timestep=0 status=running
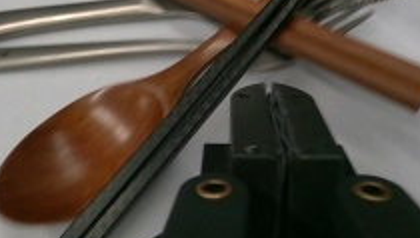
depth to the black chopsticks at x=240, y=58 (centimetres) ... 15.0
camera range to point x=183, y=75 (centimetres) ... 16.1
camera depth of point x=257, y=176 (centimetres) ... 7.4
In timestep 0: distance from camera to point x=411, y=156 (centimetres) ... 14.4
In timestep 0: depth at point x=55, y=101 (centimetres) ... 18.2
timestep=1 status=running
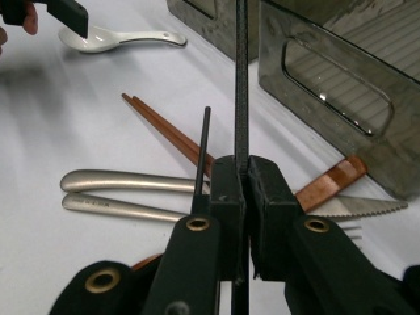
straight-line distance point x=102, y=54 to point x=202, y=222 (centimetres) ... 29.7
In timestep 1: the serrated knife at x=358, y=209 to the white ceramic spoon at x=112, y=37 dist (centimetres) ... 28.6
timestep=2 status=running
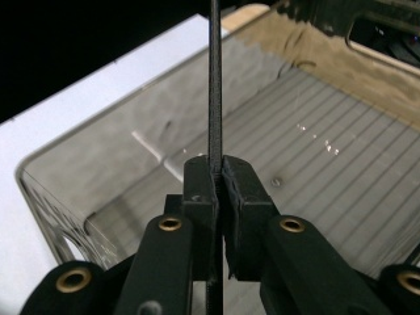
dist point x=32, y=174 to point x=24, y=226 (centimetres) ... 8.6
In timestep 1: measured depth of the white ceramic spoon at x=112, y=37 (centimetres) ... 30.6
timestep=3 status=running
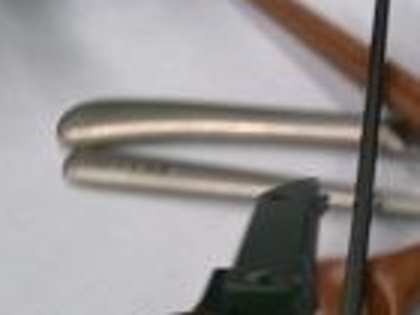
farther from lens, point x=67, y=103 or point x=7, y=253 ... point x=67, y=103
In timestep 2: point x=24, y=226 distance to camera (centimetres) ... 20.7
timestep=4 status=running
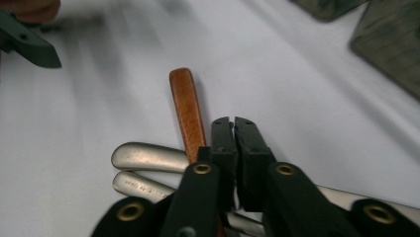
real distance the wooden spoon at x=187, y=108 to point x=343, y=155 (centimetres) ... 9.2
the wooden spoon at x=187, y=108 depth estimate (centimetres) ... 12.9
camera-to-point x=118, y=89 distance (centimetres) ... 16.9
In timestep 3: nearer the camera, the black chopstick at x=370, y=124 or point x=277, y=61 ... black chopstick at x=370, y=124
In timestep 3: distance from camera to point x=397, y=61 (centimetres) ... 21.1
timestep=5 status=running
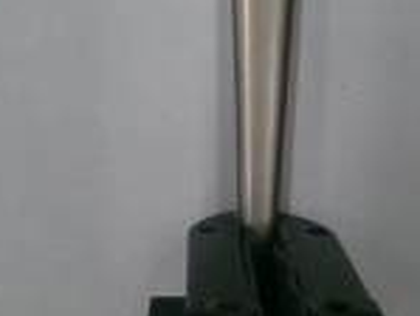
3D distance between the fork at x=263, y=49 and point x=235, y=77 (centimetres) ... 0.9
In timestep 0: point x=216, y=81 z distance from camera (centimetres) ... 14.6
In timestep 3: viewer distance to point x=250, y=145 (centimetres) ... 20.6
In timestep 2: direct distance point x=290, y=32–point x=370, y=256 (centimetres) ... 18.2
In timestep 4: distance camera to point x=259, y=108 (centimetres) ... 14.1
